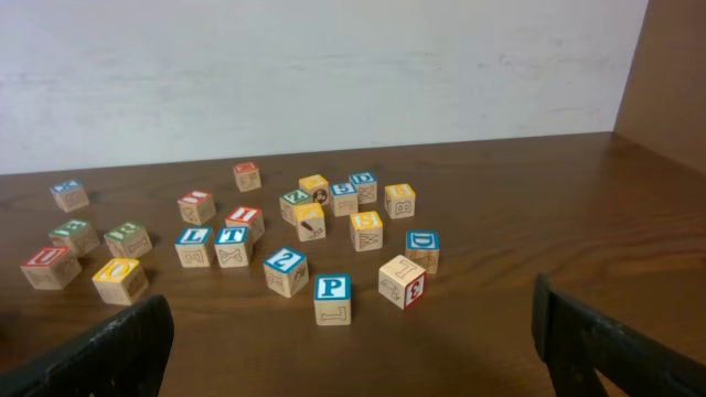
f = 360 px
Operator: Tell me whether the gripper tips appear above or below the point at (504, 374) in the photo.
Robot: In the photo, the gripper tips are above the point at (504, 374).
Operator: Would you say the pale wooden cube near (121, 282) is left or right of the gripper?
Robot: The lateral correction needed for the pale wooden cube near (121, 282) is to the left.
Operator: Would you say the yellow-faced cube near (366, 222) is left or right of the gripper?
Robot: The lateral correction needed for the yellow-faced cube near (366, 222) is to the right.
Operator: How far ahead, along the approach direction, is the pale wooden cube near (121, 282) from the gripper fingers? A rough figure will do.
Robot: Moving straight along its axis, the tool tip reaches the level of the pale wooden cube near (121, 282) after 18 centimeters.
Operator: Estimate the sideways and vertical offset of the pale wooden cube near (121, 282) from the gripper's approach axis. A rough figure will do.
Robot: The sideways and vertical offset from the gripper's axis to the pale wooden cube near (121, 282) is 20 centimeters to the left and 13 centimeters down.
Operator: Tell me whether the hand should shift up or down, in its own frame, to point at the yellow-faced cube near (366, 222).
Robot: To aim directly at the yellow-faced cube near (366, 222), the end effector must shift, in its own frame, down.
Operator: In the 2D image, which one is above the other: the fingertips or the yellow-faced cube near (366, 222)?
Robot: The yellow-faced cube near (366, 222) appears above the fingertips in the 2D image.
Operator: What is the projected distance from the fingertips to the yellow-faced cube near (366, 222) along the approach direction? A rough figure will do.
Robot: Projected onto the approach axis, the distance from the fingertips to the yellow-faced cube near (366, 222) comes to 26 centimeters.
